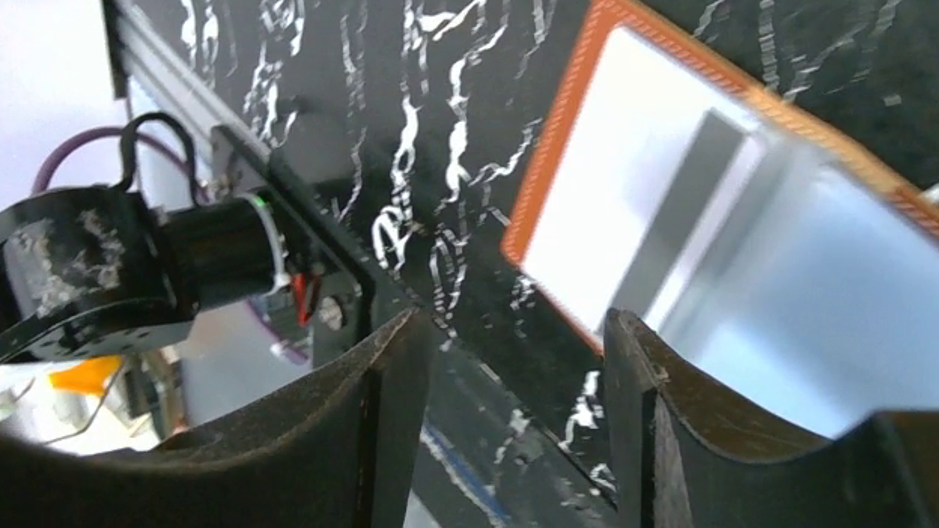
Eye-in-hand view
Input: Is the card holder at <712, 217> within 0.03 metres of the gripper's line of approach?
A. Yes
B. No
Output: B.
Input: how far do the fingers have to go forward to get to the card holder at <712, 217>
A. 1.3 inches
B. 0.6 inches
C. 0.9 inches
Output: A.
